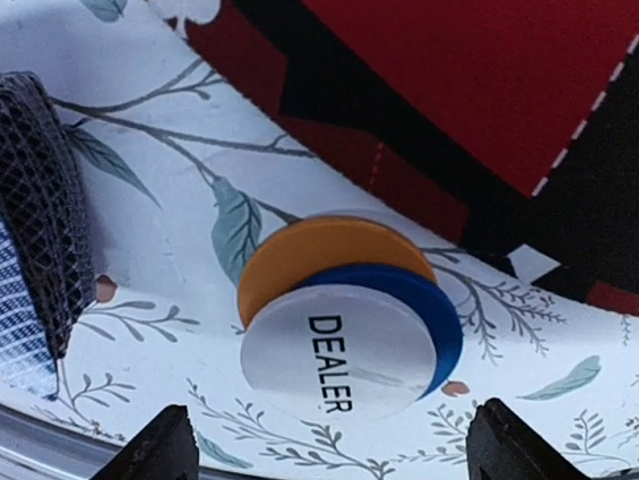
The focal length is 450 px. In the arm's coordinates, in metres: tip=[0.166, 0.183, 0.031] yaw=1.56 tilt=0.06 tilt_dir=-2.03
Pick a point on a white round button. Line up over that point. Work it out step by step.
White round button: pixel (333, 352)
Spot straight below the gripper: (333, 396)
Gap right in the picture ≈ 0.000 m
Gap up in the picture ≈ 0.014 m
Picture right, in the arm's axes = (cos(yaw), sin(yaw)) = (cos(1.56), sin(1.56)) = (0.011, 1.000)
Picture up, in the arm's axes = (-sin(yaw), cos(yaw)) = (-1.000, 0.011)
Move = gap right · picture right + gap up · picture up = 0.000 · (0.011, 1.000) + 0.014 · (-1.000, 0.011) = (-0.014, 0.000) m
Goal = tip + move = (0.166, 0.183) + (-0.014, 0.000) = (0.152, 0.183) m
Length of the move = √((-0.014)² + 0.000²) = 0.014 m
Lined up to begin with (within 0.02 m)? 0.014 < 0.02, so yes
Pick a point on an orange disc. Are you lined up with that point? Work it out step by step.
Orange disc: pixel (322, 243)
Spot straight below the gripper: (333, 396)
Gap right in the picture ≈ -0.002 m
Gap up in the picture ≈ 0.037 m
Picture right, in the arm's axes = (cos(yaw), sin(yaw)) = (cos(1.56), sin(1.56)) = (0.011, 1.000)
Picture up, in the arm's axes = (-sin(yaw), cos(yaw)) = (-1.000, 0.011)
Move = gap right · picture right + gap up · picture up = -0.002 · (0.011, 1.000) + 0.037 · (-1.000, 0.011) = (-0.037, -0.002) m
Goal = tip + move = (0.166, 0.183) + (-0.037, -0.002) = (0.129, 0.181) m
Length of the move = √((-0.037)² + (-0.002)²) = 0.037 m
Lined up (within 0.02 m)? 0.037 ≥ 0.02, so no
